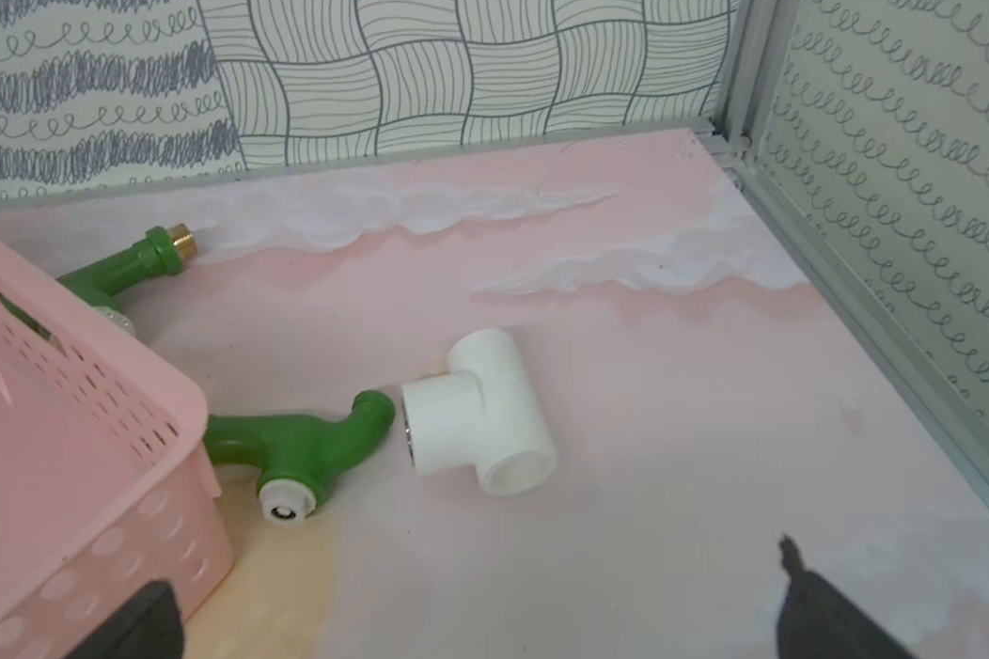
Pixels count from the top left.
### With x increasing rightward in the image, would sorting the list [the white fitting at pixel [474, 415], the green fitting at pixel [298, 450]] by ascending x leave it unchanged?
no

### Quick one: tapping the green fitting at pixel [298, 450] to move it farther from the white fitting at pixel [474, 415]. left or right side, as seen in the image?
right

